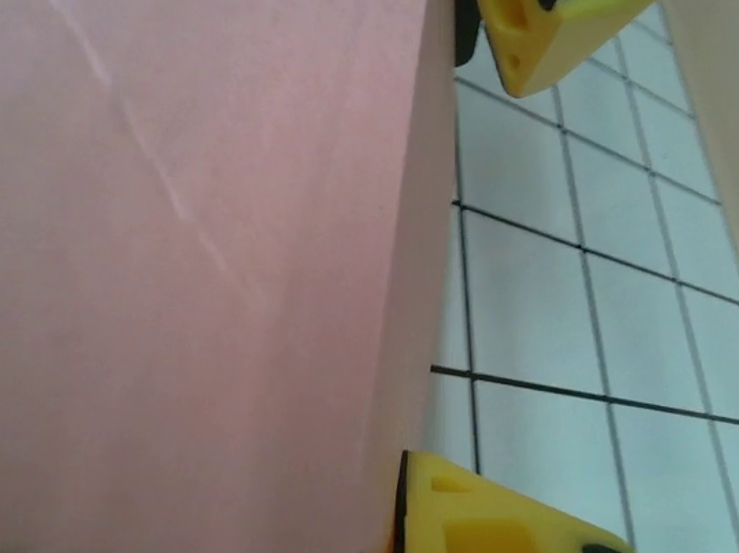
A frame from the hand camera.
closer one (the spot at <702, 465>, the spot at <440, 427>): The spot at <440, 427>.
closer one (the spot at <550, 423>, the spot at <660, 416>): The spot at <550, 423>.
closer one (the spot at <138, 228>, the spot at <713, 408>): The spot at <138, 228>.
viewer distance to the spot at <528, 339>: 30 cm.
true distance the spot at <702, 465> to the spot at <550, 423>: 13 cm.
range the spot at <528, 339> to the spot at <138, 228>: 27 cm.
